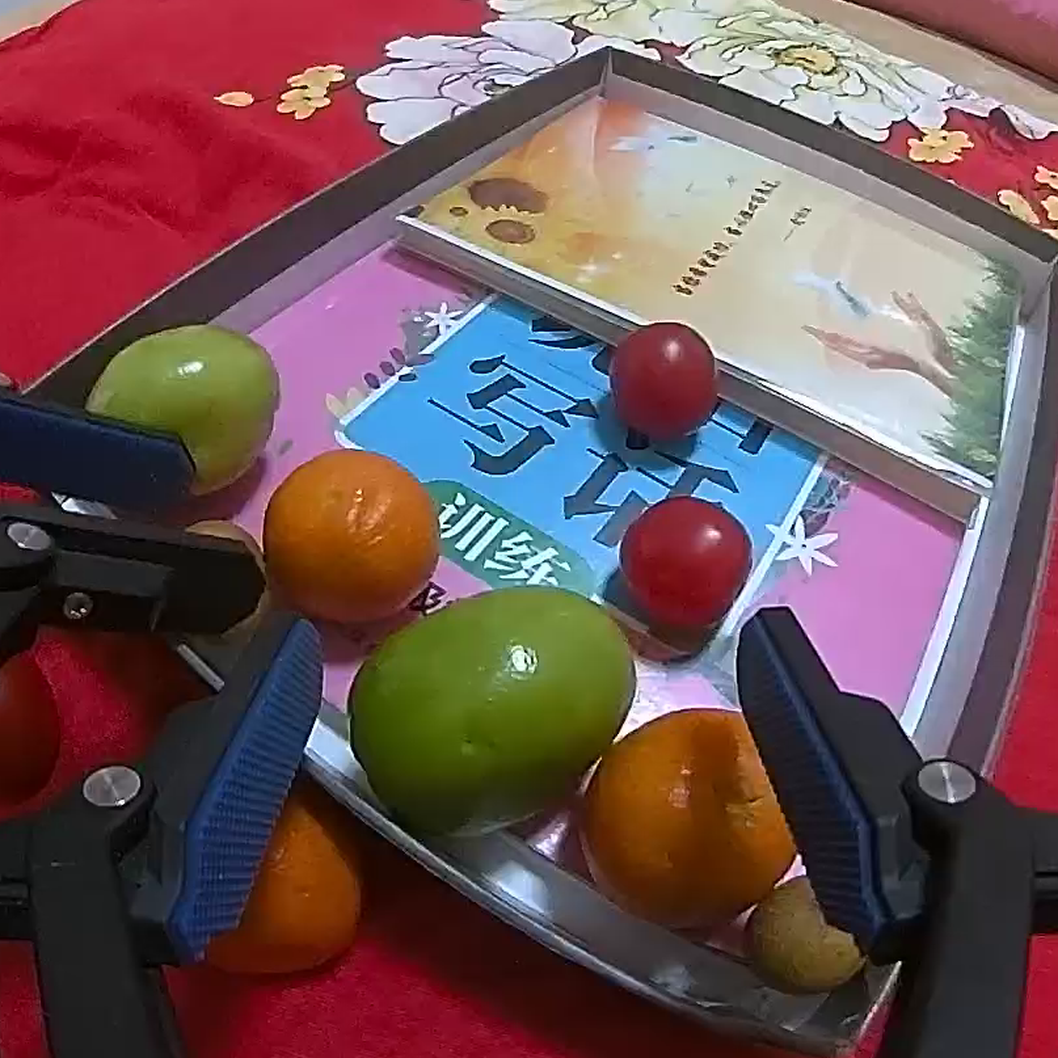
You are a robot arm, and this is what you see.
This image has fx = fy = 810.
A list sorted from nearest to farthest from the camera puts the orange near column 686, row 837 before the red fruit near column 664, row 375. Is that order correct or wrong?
Correct

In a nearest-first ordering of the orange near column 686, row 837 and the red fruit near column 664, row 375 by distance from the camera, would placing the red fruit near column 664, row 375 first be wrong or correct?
Wrong

